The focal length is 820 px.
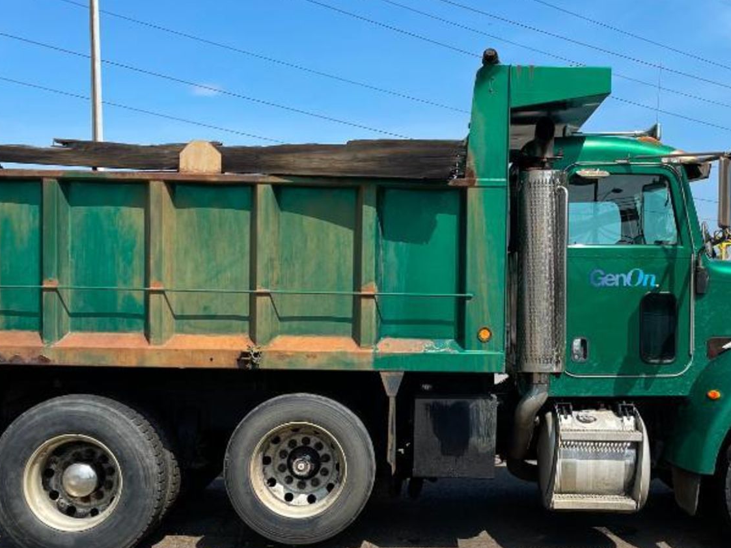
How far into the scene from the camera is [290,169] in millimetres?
5287

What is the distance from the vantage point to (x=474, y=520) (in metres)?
6.34

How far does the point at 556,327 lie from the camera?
5357mm

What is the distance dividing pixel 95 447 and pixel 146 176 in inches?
71.7

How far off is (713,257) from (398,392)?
7.87 ft

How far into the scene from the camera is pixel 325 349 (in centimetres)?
529

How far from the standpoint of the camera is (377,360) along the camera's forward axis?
17.2ft

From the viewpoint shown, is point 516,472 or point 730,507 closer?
point 730,507

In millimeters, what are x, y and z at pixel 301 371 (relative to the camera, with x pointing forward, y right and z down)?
(5510, -423, 661)

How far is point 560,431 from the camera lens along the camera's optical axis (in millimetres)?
5236

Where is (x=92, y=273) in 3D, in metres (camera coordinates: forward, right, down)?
(5.47, -1.76, 0.00)

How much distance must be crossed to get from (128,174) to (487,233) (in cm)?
234

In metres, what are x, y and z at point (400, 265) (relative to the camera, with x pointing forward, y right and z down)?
(5.33, 0.23, -0.05)

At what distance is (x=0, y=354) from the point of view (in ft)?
17.9

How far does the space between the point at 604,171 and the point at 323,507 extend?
295 centimetres

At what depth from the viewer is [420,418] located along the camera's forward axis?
17.5ft

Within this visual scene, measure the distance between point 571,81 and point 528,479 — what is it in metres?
2.89

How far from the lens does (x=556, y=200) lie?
5.36m

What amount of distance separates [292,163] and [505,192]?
1.37 meters
